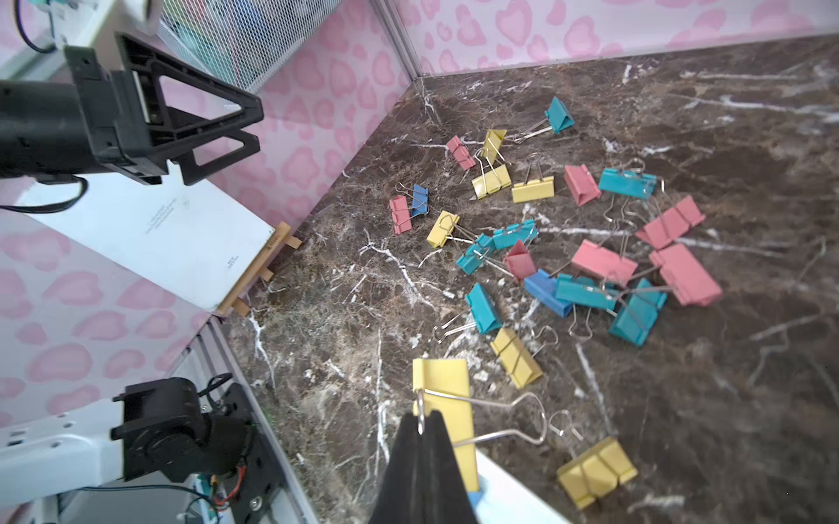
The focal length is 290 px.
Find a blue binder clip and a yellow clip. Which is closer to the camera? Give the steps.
Blue binder clip: pixel (485, 313), depth: about 33.3 cm
Yellow clip: pixel (601, 468), depth: about 22.0 cm
Depths: 22.0 < 33.3
Answer: yellow clip
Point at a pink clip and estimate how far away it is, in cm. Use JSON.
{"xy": [695, 286], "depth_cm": 24.8}
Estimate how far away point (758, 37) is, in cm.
36.1
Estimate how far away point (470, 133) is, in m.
0.526
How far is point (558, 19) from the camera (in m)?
0.495
